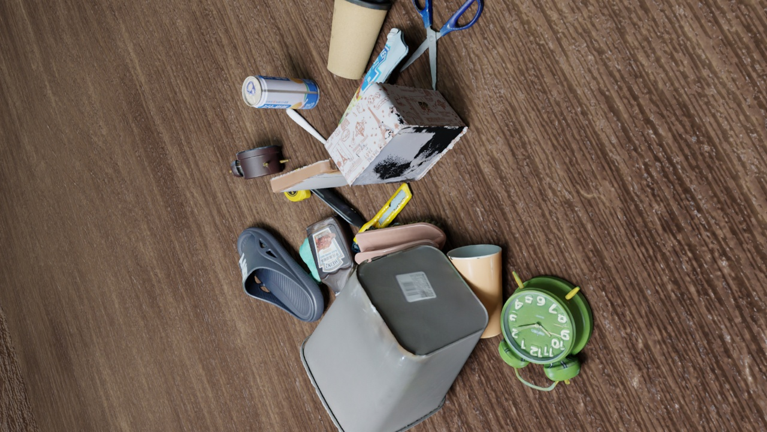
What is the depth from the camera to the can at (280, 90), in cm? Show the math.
Edges: (241, 91), (319, 94)
True size across the line of sight ≈ 13.5 cm
Size in the image = sqrt((319 - 241)^2 + (94 - 91)^2) = 78 px
Focal length ≈ 550 px
Depth = focal length * true size / size in the image = 550 * 13.5 / 78 = 95.2 cm
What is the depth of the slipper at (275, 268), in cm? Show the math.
Edges: (239, 235), (316, 320)
True size across the line of sight ≈ 22.3 cm
Size in the image = sqrt((316 - 239)^2 + (320 - 235)^2) = 115 px
Depth = focal length * true size / size in the image = 550 * 22.3 / 115 = 106.7 cm
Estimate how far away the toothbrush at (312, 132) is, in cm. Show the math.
Edges: (286, 108), (332, 151)
True size across the line of sight ≈ 11.5 cm
Size in the image = sqrt((332 - 286)^2 + (151 - 108)^2) = 63 px
Depth = focal length * true size / size in the image = 550 * 11.5 / 63 = 100.4 cm
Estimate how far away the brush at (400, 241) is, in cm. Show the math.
Edges: (354, 255), (446, 238)
True size across the line of sight ≈ 14.6 cm
Size in the image = sqrt((446 - 354)^2 + (255 - 238)^2) = 94 px
Depth = focal length * true size / size in the image = 550 * 14.6 / 94 = 85.4 cm
